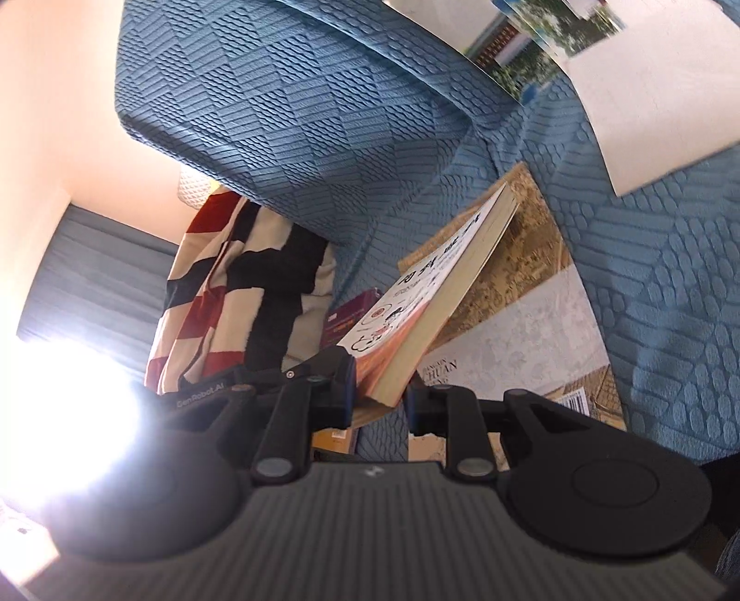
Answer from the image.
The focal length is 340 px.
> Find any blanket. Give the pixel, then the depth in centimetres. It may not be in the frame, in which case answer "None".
column 241, row 287, 57.0 centimeters
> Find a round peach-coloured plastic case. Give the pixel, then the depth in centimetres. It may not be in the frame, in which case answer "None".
None
